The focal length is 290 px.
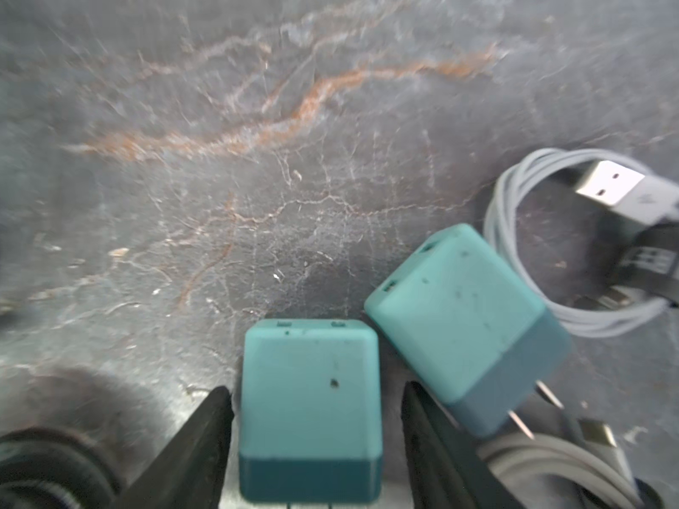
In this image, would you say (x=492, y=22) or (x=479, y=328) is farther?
(x=492, y=22)

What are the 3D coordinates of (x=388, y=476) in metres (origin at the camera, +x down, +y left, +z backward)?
(0.075, -0.017, -0.108)

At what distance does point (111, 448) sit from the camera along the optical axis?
98 mm

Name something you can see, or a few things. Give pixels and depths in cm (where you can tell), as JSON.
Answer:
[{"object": "coiled white cable", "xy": [574, 247]}, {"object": "small teal-green cube plug adapter", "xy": [308, 369], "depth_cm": 8.2}, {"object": "dark stone-patterned desk", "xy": [220, 176], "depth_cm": 10.7}]

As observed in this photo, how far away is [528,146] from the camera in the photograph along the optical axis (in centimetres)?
12.1

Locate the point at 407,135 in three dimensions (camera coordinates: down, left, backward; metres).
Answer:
(-0.044, -0.026, -0.116)

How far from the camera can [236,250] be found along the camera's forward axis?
106 millimetres

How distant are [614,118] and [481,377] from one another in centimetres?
11.7

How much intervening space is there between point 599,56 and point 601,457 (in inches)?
5.67

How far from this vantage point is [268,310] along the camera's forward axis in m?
0.11

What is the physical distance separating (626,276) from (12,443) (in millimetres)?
225

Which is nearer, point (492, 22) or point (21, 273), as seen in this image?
point (21, 273)

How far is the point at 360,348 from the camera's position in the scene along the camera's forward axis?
85 millimetres

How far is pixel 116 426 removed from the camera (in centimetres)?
9.8

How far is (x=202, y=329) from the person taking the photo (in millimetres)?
103

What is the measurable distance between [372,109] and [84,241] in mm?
122

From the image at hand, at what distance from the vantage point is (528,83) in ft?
0.40
